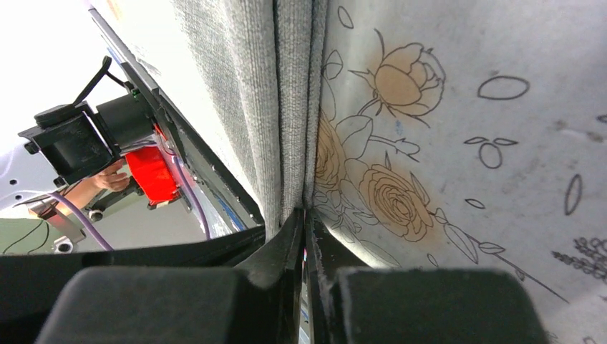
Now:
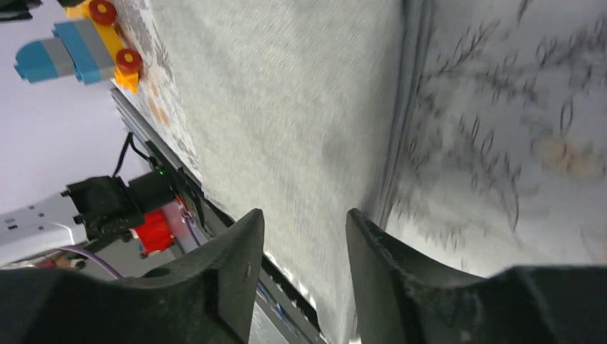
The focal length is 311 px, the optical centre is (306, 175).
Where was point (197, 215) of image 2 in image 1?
[175, 146]
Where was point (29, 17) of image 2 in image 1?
out of view
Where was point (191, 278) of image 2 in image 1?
on the gripper
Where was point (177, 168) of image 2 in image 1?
[151, 90]
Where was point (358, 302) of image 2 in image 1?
on the gripper
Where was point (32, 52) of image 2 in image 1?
out of view
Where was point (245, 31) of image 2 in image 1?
out of view
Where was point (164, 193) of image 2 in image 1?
[139, 120]
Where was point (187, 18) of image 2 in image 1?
out of view
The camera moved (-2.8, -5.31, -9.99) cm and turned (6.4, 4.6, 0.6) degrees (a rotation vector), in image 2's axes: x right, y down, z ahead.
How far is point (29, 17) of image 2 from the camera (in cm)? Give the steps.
Same point in image 1: out of view, so can't triangulate
Depth by eye ≈ 21.3 cm
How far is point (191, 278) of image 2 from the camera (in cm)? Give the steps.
Same point in image 1: it moves with the camera, so can't triangulate
Depth by eye ≈ 6.6 cm
